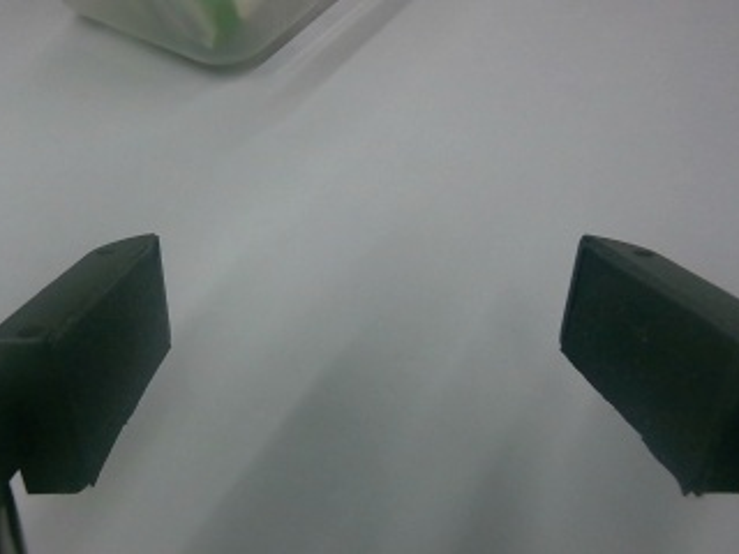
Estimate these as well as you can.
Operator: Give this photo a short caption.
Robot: Open gripper above a bare pale surface
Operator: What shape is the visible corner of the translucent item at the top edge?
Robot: Rounded
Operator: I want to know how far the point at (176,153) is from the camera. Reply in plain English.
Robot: From the look of it, the point at (176,153) is 18.2 cm from the camera.
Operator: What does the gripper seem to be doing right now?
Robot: Hovering open, holding nothing
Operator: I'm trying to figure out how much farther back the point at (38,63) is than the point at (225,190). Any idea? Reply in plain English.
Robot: The point at (38,63) is more remote from the camera than the point at (225,190) by 5.7 cm.
